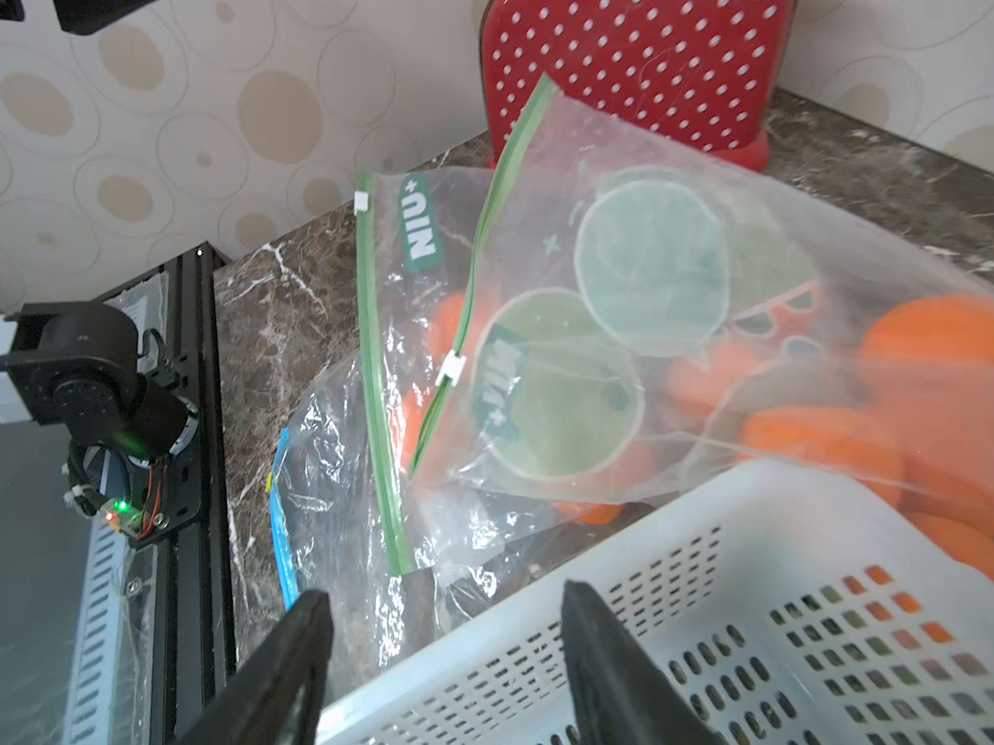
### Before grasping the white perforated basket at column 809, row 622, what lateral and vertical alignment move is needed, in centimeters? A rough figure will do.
right: 18 cm, then down: 11 cm

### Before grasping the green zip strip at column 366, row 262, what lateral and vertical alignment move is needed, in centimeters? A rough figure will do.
left: 6 cm, then up: 2 cm

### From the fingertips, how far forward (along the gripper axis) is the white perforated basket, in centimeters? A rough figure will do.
about 7 cm

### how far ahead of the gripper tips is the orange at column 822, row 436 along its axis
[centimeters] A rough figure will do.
about 13 cm

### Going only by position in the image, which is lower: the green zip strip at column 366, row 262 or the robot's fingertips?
the robot's fingertips

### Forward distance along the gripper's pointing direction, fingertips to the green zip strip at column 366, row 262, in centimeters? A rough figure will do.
about 22 cm

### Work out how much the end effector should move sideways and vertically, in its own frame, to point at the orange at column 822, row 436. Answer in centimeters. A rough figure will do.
right: 20 cm, then down: 4 cm

